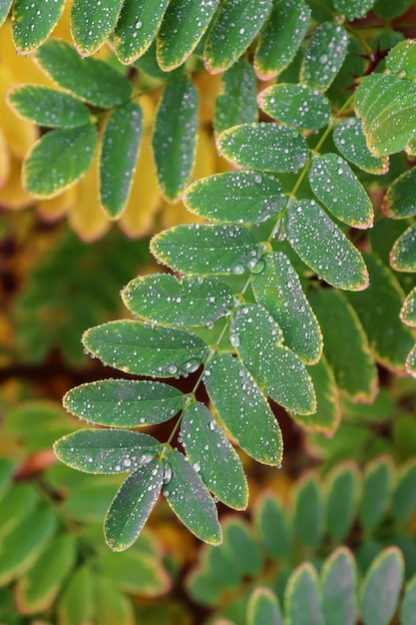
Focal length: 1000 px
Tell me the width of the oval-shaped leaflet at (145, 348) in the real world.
1.1 cm
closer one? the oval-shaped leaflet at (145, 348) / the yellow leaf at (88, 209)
the oval-shaped leaflet
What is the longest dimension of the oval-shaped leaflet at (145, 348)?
2.8 cm
